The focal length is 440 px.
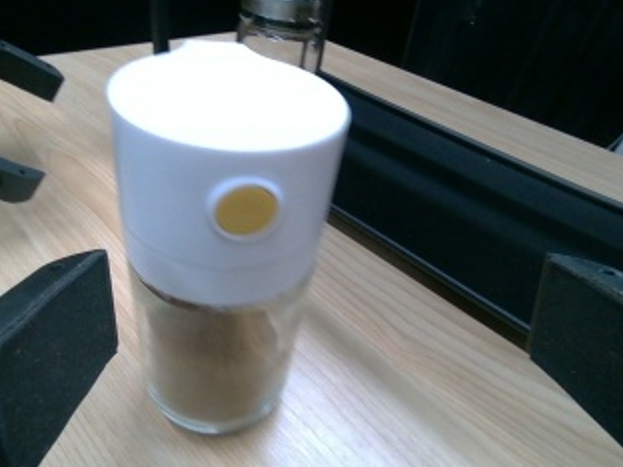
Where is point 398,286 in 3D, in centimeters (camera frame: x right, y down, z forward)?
(4.4, 2.7, 22.5)

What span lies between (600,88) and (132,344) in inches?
87.03

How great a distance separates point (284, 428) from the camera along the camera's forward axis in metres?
0.153

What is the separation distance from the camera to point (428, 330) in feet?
0.669

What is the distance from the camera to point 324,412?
0.161 m

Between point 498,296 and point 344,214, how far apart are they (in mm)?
92

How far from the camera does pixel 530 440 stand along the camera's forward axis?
0.168m

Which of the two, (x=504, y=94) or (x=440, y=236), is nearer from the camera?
(x=440, y=236)

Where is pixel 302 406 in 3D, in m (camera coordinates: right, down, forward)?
(-0.004, 0.064, 0.161)

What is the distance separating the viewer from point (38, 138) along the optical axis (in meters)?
0.294

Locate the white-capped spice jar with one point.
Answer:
(222, 236)

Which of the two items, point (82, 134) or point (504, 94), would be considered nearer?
point (82, 134)

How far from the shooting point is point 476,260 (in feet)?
0.771

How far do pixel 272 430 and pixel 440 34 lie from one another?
1688mm

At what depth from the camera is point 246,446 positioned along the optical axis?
145 mm

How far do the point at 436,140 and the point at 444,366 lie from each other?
0.220 meters

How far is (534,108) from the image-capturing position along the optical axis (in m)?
2.056

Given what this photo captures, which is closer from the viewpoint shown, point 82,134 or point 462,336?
point 462,336
